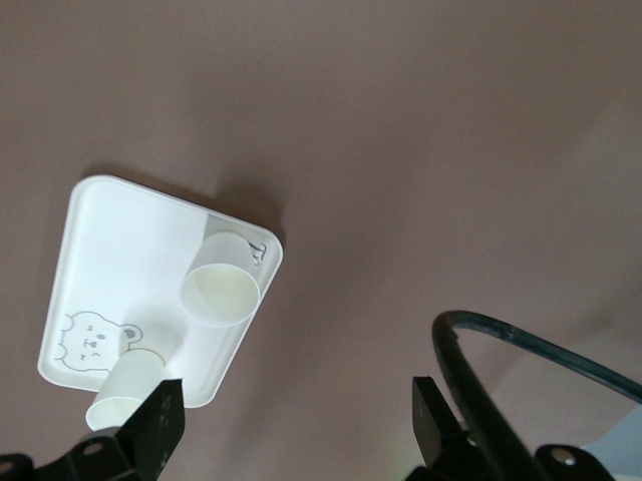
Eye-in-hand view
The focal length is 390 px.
| range to the spot at pixel (x=367, y=198) (cm) | 43.3 |
| the spot at pixel (x=509, y=19) z-depth (cm) | 35.8 |
| point-to-point distance the spot at pixel (x=367, y=198)–the spot at pixel (x=488, y=172) (cm) | 14.0 |
| depth reading for the spot at pixel (x=209, y=347) (cm) | 50.8 |
